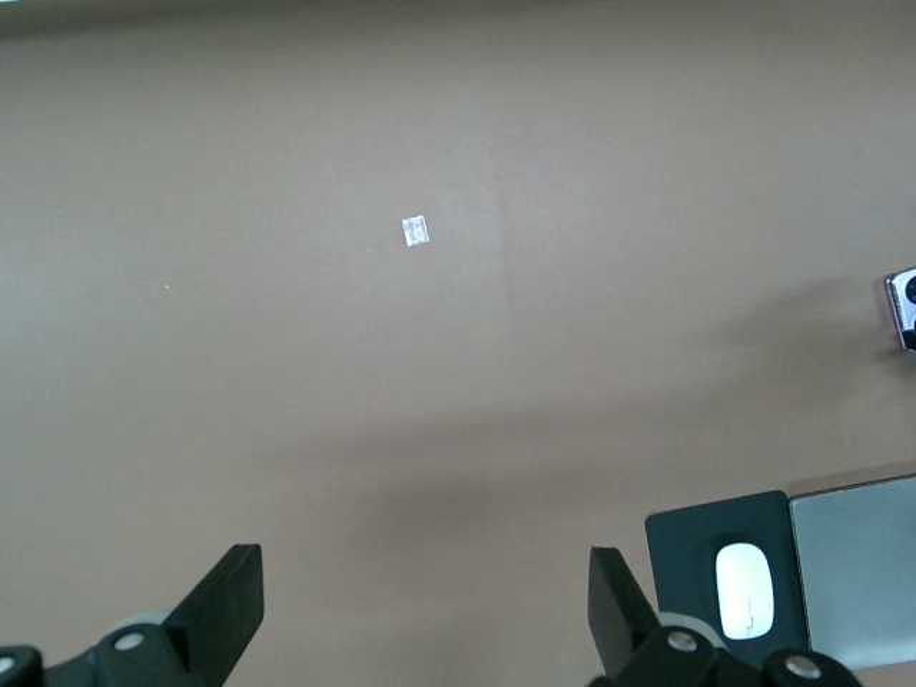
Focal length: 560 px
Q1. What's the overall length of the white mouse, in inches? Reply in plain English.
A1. The estimate for the length of the white mouse is 4.4 in.

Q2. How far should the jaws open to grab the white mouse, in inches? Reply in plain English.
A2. The span of the white mouse from edge to edge is 2.4 in.

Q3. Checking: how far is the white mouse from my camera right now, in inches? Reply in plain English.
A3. In this image, the depth of the white mouse is roughly 24.1 in.

